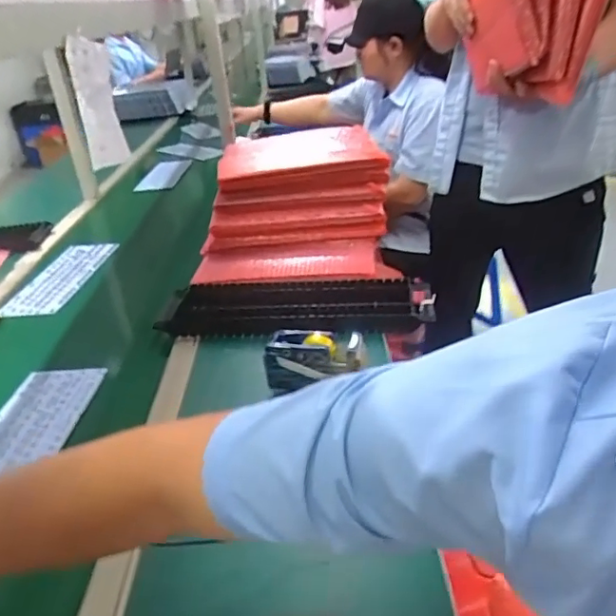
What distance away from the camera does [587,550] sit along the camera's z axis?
0.227 meters

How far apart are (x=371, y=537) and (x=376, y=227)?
0.895m

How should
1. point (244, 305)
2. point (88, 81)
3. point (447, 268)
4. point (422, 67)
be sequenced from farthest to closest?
point (422, 67) → point (447, 268) → point (244, 305) → point (88, 81)

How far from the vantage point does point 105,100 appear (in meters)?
0.709

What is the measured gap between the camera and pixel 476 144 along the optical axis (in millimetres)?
1172

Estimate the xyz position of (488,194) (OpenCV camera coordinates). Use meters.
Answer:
(0.362, -0.229, 1.173)

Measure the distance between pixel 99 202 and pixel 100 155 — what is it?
3.532ft

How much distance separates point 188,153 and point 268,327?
55.47 inches

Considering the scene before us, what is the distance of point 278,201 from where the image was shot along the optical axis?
117.7 cm

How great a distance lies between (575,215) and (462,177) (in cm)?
28.0

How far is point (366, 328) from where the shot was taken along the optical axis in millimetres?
921

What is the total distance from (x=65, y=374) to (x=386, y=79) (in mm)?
1254

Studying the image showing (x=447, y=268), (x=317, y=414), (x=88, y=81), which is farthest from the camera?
(x=447, y=268)

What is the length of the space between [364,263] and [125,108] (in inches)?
80.72

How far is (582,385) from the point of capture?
0.801 feet

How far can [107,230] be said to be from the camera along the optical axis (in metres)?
1.751

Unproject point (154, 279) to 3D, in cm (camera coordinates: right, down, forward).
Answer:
(-50.3, -9.5, 189.9)

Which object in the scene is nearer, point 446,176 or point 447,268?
point 446,176

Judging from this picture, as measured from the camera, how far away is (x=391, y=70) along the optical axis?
1.658 meters

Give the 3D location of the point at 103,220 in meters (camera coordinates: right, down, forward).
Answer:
(-0.612, -0.263, 1.732)

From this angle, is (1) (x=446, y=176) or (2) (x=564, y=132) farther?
(1) (x=446, y=176)

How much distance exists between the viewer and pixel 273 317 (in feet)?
3.116

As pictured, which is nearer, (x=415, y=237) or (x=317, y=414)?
(x=317, y=414)
